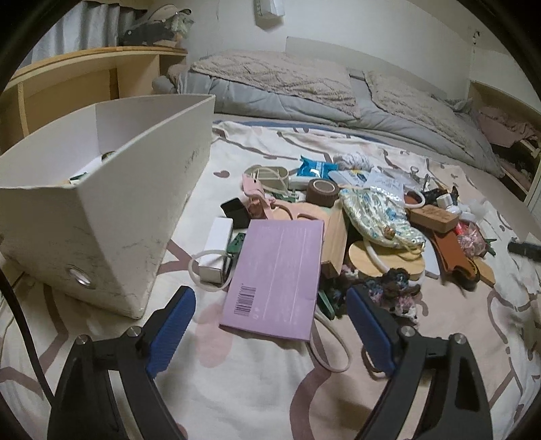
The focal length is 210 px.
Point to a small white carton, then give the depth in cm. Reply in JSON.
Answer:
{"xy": [216, 250], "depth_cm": 16.2}

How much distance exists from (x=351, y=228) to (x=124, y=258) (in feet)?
0.622

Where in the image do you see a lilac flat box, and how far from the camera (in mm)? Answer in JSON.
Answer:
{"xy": [277, 274], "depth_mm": 147}

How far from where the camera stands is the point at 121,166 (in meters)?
0.083

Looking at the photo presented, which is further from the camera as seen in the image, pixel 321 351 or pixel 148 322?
pixel 321 351

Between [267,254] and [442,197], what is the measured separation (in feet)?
1.012

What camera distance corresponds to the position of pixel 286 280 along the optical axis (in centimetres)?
14.3

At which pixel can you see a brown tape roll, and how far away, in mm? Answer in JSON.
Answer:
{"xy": [323, 193], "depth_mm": 248}

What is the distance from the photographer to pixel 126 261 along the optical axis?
105 millimetres

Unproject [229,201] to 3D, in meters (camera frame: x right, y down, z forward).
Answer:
(-0.042, -0.034, 0.221)

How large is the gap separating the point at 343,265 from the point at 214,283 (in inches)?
4.26

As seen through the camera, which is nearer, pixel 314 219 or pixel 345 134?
pixel 314 219

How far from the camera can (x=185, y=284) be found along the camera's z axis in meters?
0.160

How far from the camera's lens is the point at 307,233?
16.2 centimetres

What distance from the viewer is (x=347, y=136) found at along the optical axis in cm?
44.9

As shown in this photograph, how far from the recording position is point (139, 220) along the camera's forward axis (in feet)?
0.384

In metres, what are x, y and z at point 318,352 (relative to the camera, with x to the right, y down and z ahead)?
(0.034, 0.082, 0.123)

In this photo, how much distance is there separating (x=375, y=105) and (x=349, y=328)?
938 millimetres

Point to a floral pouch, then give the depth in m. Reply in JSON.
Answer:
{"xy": [378, 216], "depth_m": 0.203}

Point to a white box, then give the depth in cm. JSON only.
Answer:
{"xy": [111, 216], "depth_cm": 8.3}

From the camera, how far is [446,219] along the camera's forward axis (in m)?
0.205

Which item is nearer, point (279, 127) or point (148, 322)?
point (148, 322)

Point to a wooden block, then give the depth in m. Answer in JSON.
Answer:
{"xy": [432, 218], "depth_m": 0.211}
